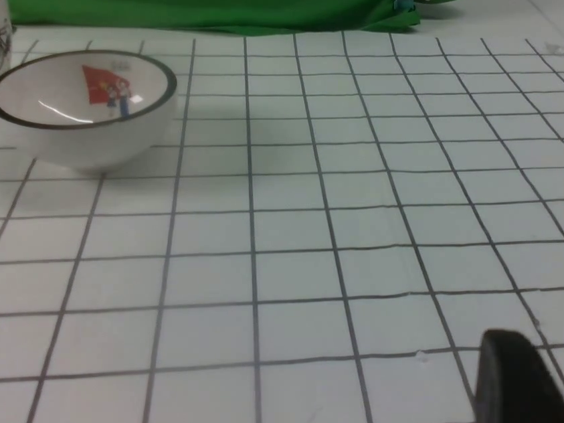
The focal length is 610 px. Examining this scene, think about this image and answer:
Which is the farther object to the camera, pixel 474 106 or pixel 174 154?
pixel 474 106

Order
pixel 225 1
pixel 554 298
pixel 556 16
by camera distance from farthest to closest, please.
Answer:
pixel 556 16 → pixel 225 1 → pixel 554 298

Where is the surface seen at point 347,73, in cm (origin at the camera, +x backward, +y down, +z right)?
(-56.3, -12.8, 6.1)

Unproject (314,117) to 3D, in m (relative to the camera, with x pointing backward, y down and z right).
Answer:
(-0.493, -0.077, 0.027)

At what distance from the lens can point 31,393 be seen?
28.1 centimetres

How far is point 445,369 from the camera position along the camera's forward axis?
289mm

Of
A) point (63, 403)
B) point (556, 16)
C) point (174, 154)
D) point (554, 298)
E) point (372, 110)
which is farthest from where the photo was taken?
point (556, 16)

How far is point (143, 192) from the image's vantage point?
1.335 ft

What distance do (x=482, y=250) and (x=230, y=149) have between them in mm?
196

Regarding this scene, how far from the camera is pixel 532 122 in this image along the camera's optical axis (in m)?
0.493

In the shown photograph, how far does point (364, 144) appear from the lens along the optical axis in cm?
46.1

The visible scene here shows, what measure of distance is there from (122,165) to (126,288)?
0.410 ft

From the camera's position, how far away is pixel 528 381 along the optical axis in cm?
8.8

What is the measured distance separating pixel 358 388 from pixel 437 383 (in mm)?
38

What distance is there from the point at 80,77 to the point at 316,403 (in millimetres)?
299

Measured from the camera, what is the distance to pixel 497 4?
732 mm

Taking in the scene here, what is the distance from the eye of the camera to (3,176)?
1.373 feet

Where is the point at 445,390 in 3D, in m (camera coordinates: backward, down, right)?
(-0.280, 0.084, 0.077)

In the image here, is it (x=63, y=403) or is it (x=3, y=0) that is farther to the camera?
(x=3, y=0)

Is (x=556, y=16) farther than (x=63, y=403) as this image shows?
Yes

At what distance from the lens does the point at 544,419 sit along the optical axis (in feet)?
0.264

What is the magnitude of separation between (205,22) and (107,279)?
36.5 cm

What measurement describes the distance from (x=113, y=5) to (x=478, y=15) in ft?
1.326
